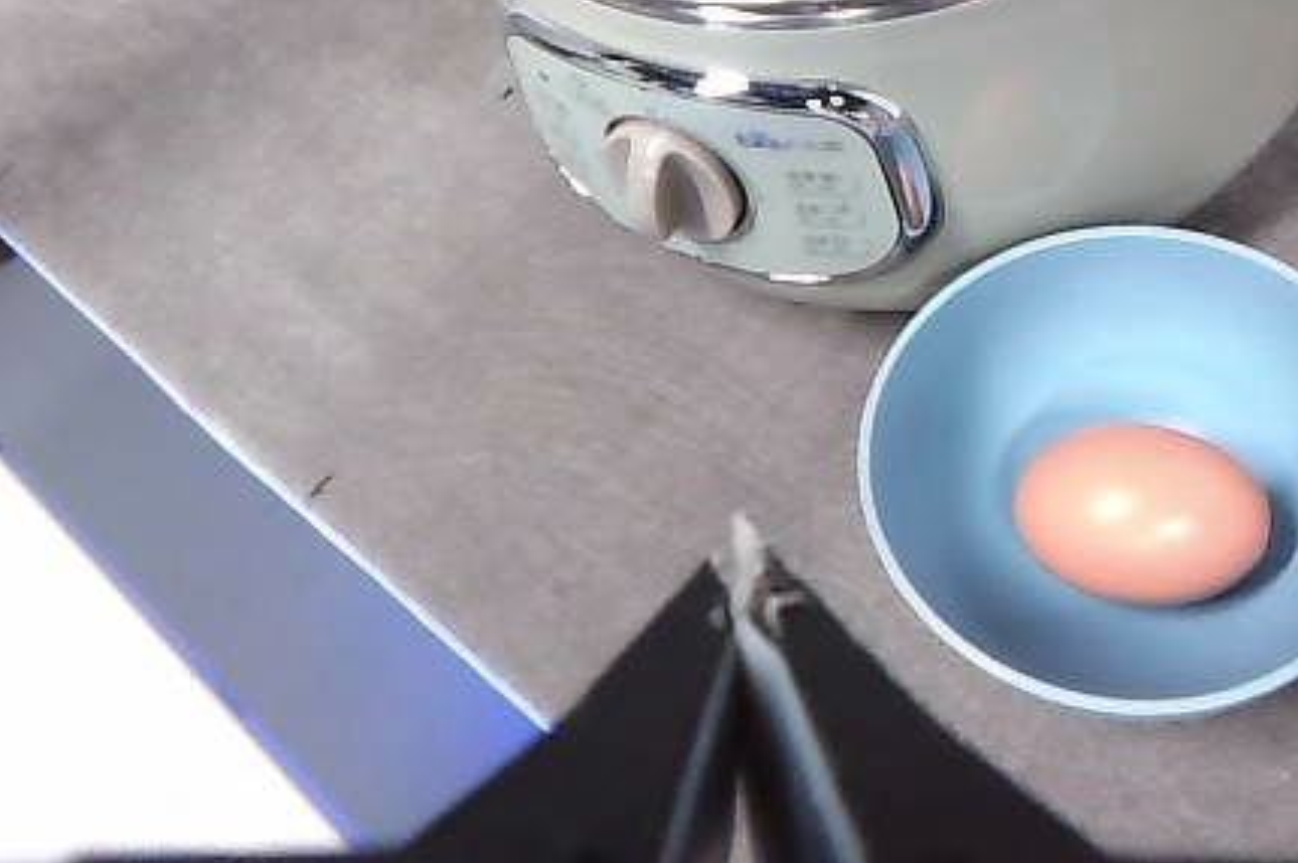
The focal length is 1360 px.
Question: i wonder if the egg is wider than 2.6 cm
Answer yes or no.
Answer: Yes.

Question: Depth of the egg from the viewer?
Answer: 32.0 cm.

